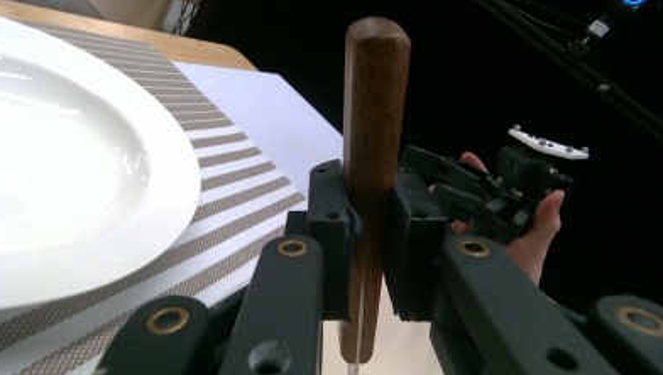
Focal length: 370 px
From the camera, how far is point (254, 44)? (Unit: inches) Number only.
53.3
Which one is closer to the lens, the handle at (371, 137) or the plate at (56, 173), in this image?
handle
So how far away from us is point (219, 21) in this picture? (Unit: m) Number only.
1.399
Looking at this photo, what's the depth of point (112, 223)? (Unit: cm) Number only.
19.4
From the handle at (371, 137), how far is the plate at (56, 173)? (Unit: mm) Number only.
216
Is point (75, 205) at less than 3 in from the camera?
no
